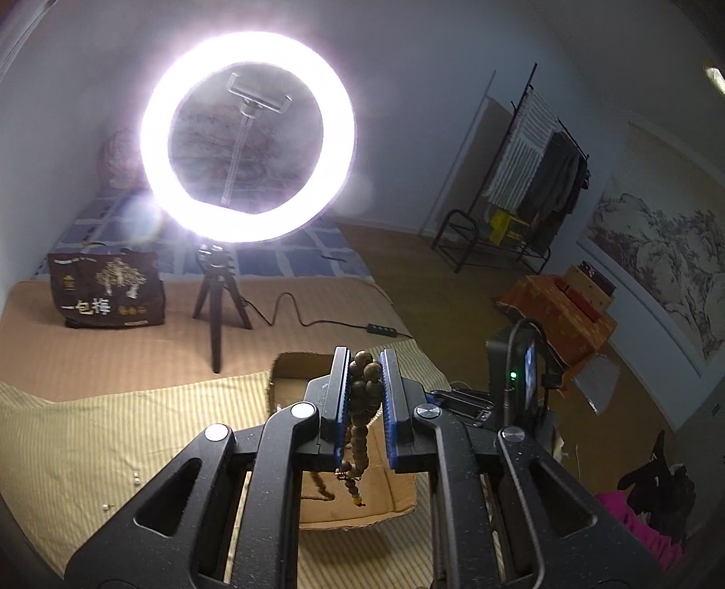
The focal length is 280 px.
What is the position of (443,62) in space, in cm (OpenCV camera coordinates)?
(54.4, -151.2, 138.0)

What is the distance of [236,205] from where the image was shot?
30.9cm

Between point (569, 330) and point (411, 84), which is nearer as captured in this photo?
point (569, 330)

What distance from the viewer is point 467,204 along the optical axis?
226.6cm

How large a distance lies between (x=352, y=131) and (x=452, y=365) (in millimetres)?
1064

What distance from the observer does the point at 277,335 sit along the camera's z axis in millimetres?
511

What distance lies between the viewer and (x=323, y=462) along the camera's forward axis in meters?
0.065

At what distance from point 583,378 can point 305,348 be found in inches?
70.83

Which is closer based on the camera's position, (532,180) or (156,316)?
(156,316)

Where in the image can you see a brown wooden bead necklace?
[363, 398]

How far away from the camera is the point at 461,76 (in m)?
1.484

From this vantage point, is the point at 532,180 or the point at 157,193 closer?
the point at 157,193

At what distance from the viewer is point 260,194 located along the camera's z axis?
1.002ft

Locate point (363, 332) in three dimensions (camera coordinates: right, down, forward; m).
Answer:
(0.001, 0.102, 0.603)

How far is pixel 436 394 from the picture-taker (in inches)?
10.47

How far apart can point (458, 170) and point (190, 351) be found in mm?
2196

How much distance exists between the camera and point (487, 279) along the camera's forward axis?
80.01 inches

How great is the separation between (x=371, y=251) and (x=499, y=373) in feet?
5.197
